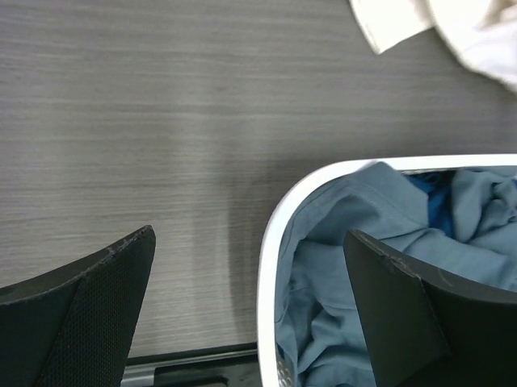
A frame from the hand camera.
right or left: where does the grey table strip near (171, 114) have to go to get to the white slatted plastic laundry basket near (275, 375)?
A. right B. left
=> A
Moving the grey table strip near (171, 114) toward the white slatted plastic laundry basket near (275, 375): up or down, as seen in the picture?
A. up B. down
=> B
